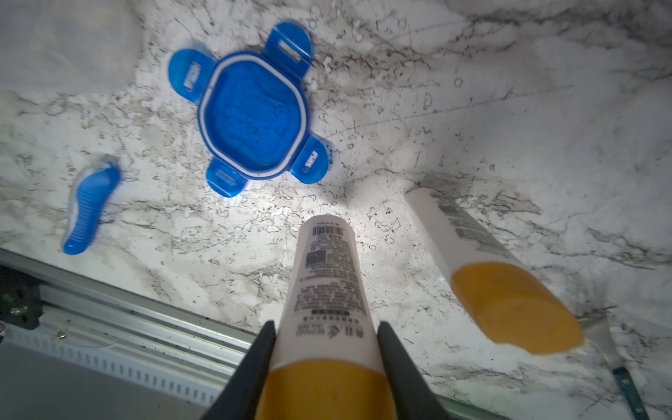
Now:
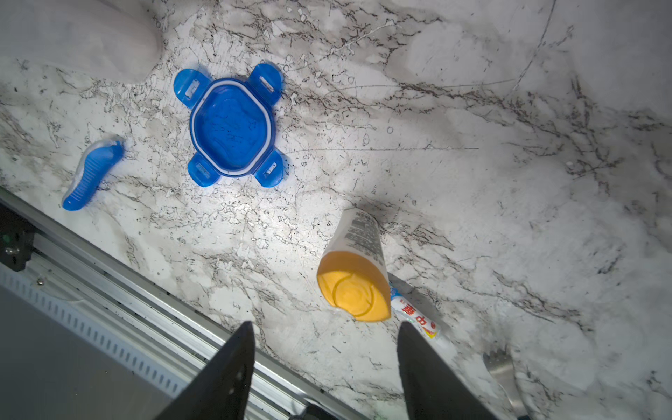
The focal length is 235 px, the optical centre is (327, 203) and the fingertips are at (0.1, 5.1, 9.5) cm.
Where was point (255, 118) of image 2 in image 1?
[280, 100]
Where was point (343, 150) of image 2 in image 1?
[399, 120]
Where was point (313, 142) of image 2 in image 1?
[359, 117]
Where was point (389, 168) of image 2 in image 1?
[459, 131]
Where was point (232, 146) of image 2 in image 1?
[256, 141]
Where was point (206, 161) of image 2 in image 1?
[227, 165]
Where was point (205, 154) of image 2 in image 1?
[225, 156]
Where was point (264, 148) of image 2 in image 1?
[299, 137]
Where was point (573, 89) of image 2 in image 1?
out of view
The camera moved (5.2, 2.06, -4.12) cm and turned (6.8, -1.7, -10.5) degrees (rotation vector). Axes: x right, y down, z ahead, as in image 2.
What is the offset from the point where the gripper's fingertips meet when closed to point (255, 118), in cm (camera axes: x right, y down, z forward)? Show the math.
In image 1: (280, 100)
Lens distortion: small
With the camera's turn undone = (280, 100) rotated by (-6.8, 1.7, 10.5) degrees = (305, 126)
Shift in x = 305 - 255 = 50 px
Pixels from centre = 305 - 327 = -22 px
Depth = (focal length * move right - pixels from centre * move ahead) / shift = (235 * 5.2 - (-22) * (-4.12)) / 50 = (1222 - 90.64) / 50 = 1131.36 / 50 = 22.6 cm
Right of the camera ~ -6.9 cm
Down from the camera ~ -7.6 cm
From the fingertips = (right, down, depth) - fingertips = (-6.9, -7.6, 22.6) - (0.1, 5.1, 9.5) = (-7.0, -12.7, 13.1) cm
Between the fingers? no
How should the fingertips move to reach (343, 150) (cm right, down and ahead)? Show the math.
In image 1: (399, 120)
Lens distortion: small
With the camera's turn undone = (399, 120) rotated by (-6.8, 1.7, 10.5) degrees = (416, 164)
Shift in x = 416 - 343 = 73 px
Pixels from centre = 416 - 327 = 89 px
Depth = (focal length * move right - pixels from centre * move ahead) / shift = (235 * 5.2 - 89 * (-4.12)) / 73 = (1222 - (-366.68)) / 73 = 1588.68 / 73 = 21.8 cm
Right of the camera ~ 1.5 cm
Down from the camera ~ -4.6 cm
From the fingertips = (right, down, depth) - fingertips = (1.5, -4.6, 21.8) - (0.1, 5.1, 9.5) = (1.4, -9.7, 12.3) cm
Between the fingers? no
